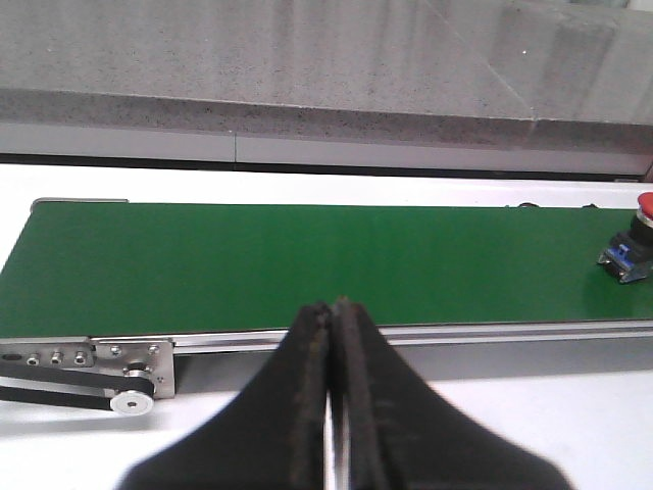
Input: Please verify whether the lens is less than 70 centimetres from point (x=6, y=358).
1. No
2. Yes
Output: 2
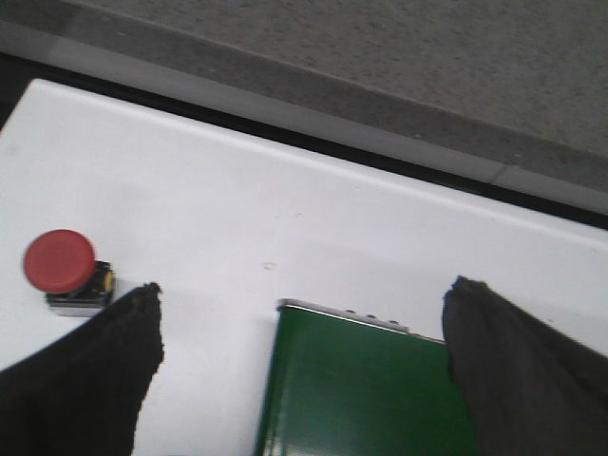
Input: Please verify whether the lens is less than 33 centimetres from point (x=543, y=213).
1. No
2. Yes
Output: 1
